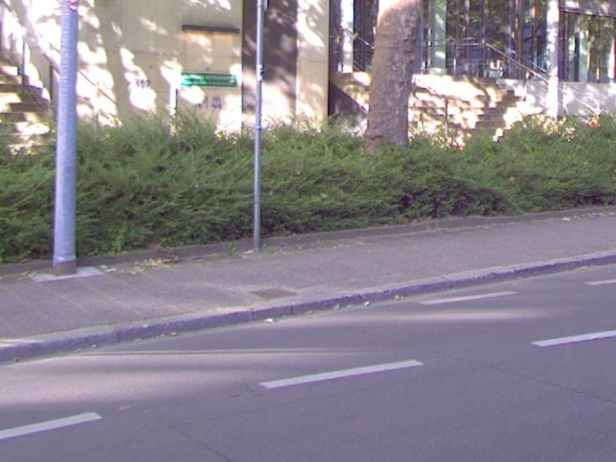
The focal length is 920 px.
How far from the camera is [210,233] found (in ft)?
30.8

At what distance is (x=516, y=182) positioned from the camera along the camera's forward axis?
12481 mm

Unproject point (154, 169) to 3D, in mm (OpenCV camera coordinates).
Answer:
(-1600, -631, 9832)

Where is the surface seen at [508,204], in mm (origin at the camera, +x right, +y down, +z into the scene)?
(2611, -330, 11887)

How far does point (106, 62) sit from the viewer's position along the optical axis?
16879 millimetres

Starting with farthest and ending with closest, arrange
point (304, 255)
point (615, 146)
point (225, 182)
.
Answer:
point (615, 146)
point (225, 182)
point (304, 255)

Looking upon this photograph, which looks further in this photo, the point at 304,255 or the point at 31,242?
the point at 304,255

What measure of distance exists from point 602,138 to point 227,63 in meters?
7.50

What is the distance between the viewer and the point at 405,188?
10.7 metres

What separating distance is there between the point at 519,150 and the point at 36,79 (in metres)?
8.88

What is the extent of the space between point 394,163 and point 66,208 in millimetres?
4235

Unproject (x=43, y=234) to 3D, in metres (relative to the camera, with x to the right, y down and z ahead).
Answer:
(-2.33, 0.01, 8.45)

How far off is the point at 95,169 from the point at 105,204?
1.60 feet

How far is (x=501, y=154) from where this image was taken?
44.2ft

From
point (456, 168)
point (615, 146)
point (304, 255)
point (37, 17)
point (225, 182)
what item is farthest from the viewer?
point (37, 17)

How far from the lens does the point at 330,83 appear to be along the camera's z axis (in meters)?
21.0

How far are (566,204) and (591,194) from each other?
87cm

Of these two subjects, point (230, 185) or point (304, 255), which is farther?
point (230, 185)

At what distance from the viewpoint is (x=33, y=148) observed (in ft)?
32.7

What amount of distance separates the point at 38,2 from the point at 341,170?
8.53m

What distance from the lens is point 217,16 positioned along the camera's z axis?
18016 millimetres

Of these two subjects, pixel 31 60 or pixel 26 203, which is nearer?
pixel 26 203

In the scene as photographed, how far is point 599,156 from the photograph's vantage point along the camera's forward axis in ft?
45.8
